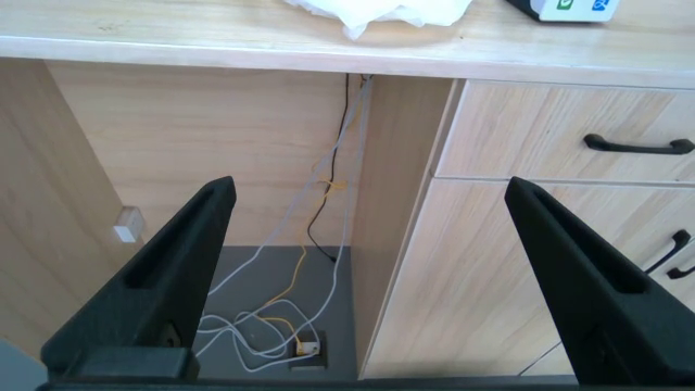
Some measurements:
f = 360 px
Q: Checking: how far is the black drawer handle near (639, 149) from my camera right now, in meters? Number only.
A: 0.40
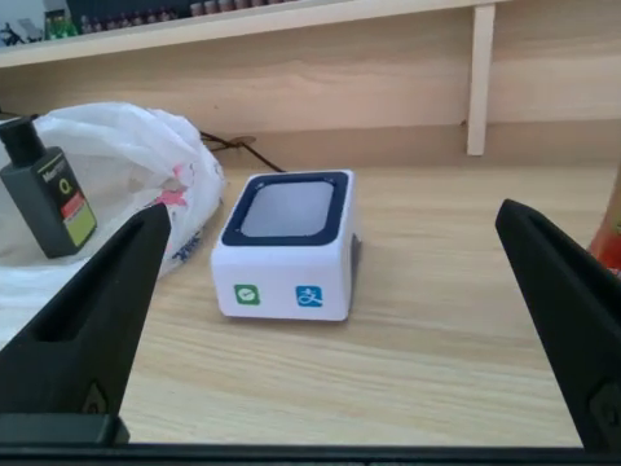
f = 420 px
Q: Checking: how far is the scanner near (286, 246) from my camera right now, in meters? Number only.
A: 0.28
